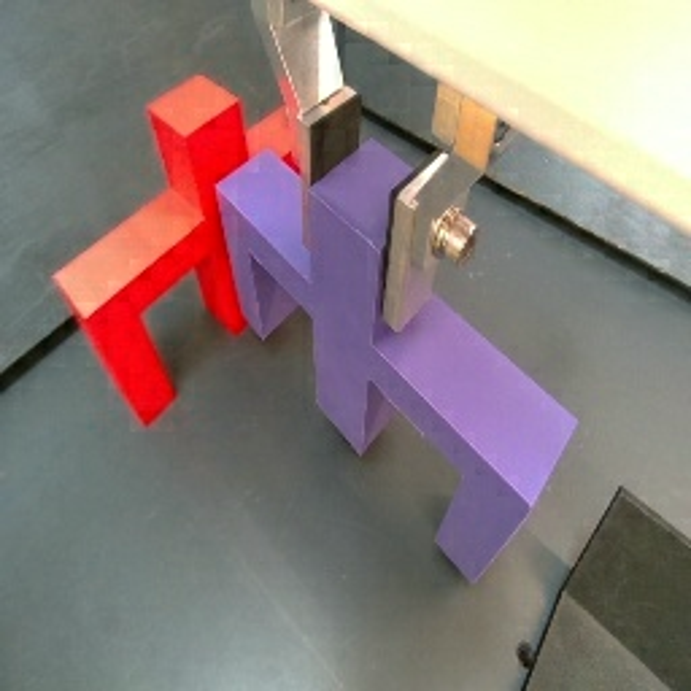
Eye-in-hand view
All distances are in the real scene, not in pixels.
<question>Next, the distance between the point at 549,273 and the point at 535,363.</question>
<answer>5.9 centimeters.</answer>
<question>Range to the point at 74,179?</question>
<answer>25.6 centimeters.</answer>
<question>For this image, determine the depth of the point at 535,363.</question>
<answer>24.1 centimeters.</answer>
